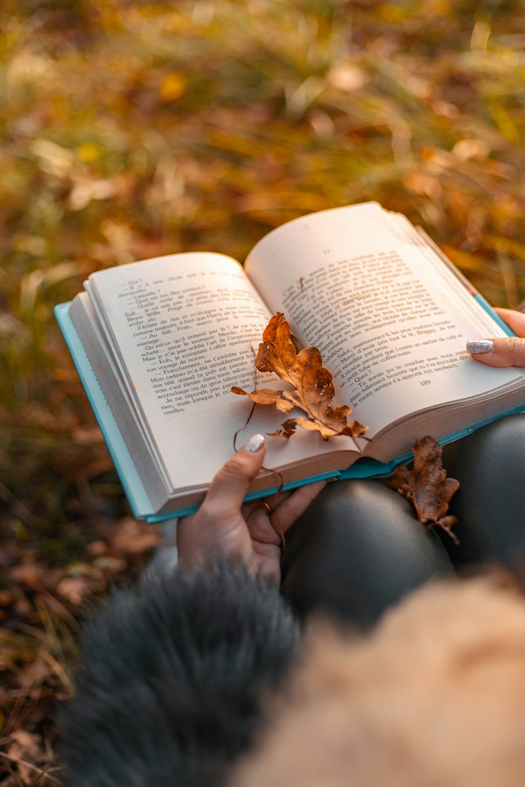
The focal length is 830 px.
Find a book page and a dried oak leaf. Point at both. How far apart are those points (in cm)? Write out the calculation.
Book page: pixel (193, 360), depth ≈ 62.0 cm
Dried oak leaf: pixel (302, 382), depth ≈ 61.3 cm
Offset across the image ≈ 8.3 cm
Depth offset = 62.0 - 61.3 = 0.7 cm
Straight-line distance = √(offset across the image² + depth offset²) = √(8.3² + 0.7²) = 8.3 cm
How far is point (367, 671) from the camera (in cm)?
42.5
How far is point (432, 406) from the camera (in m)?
0.58
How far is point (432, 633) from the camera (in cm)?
43.3
